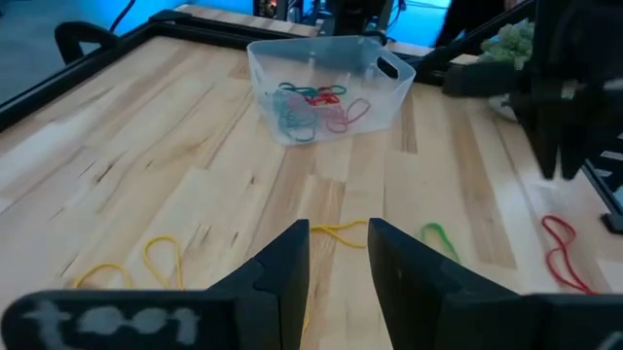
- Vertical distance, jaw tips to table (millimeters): 163
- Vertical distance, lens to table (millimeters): 252
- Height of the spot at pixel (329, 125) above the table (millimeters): 25
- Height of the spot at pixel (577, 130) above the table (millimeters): 122
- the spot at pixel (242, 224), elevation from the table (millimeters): 0
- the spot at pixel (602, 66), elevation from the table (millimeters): 173
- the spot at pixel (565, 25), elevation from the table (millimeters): 192
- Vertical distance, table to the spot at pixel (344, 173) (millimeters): 0
